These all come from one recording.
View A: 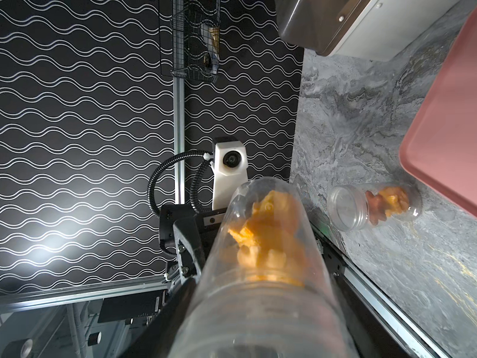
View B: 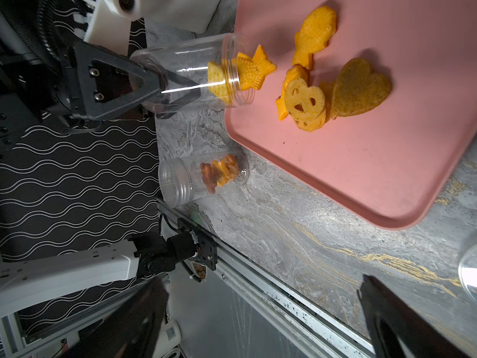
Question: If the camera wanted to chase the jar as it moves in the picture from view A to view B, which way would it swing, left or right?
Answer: left

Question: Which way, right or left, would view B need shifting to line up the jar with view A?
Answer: right

